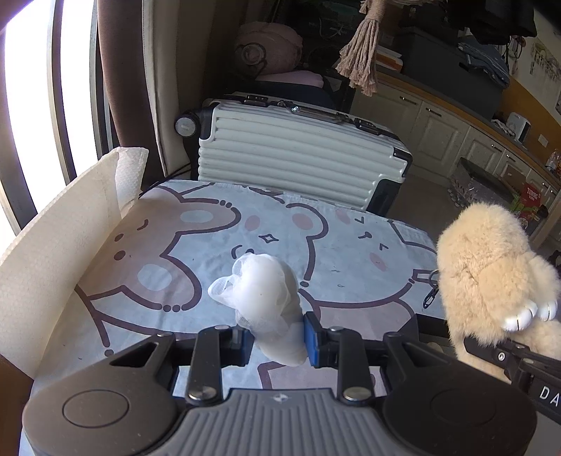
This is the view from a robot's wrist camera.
Of point x=466, y=160 and point x=276, y=287, the more remote from the camera is point x=466, y=160.
Along the viewing axis, point x=379, y=132 lies beyond point x=447, y=345 by 7.7 inches.
Looking at point x=387, y=288 and point x=226, y=331, the camera sits closer to point x=226, y=331.
The distance from the camera to point x=384, y=327 is 15.5 inches.
